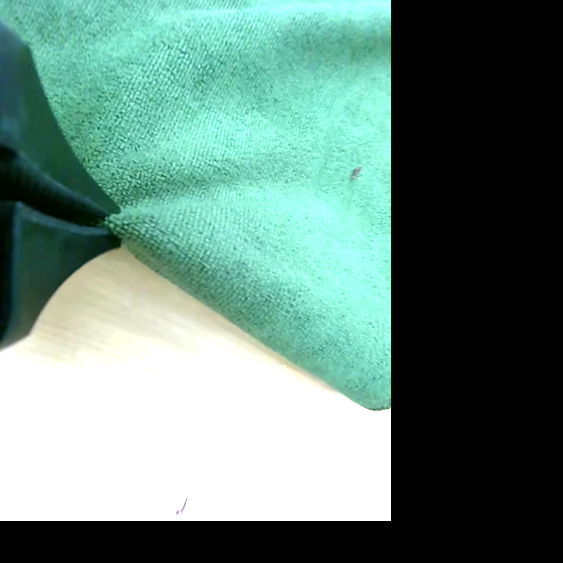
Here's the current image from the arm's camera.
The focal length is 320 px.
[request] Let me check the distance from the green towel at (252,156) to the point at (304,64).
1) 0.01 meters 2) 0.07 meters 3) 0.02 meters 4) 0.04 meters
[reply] 2
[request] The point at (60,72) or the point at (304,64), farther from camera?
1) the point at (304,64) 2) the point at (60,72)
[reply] 1
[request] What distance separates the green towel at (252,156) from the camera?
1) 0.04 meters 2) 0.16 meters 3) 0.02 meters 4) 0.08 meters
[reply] 2
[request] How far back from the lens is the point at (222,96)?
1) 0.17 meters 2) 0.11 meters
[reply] 1
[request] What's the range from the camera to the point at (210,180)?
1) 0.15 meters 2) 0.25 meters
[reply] 1
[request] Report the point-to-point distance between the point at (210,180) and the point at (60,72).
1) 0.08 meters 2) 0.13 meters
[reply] 1
